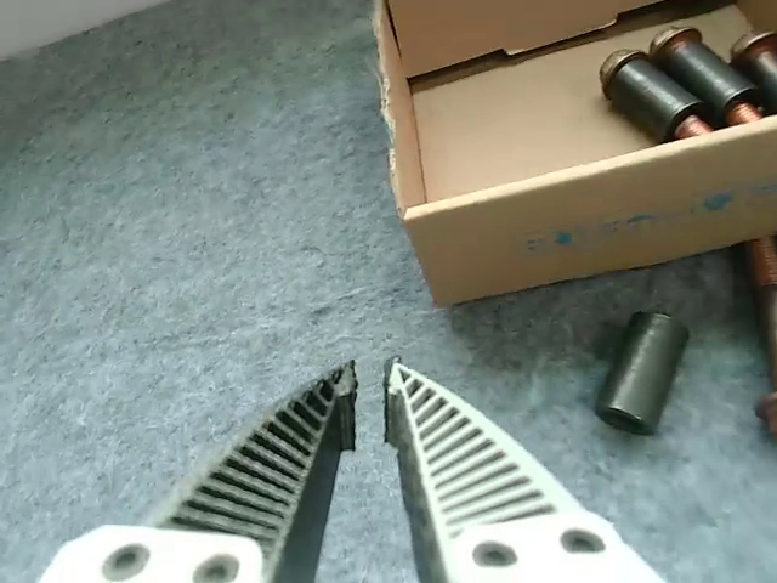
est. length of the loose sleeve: 3.8 cm
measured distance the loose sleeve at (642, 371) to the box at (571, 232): 4.6 cm
